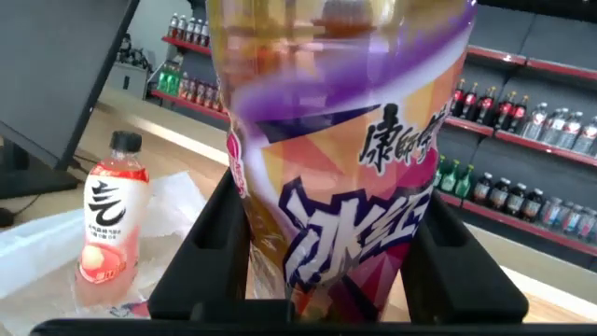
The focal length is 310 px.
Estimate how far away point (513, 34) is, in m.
1.61
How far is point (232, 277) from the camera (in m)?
0.07
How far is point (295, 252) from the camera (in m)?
0.08
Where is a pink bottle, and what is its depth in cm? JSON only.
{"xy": [117, 183], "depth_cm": 31.2}
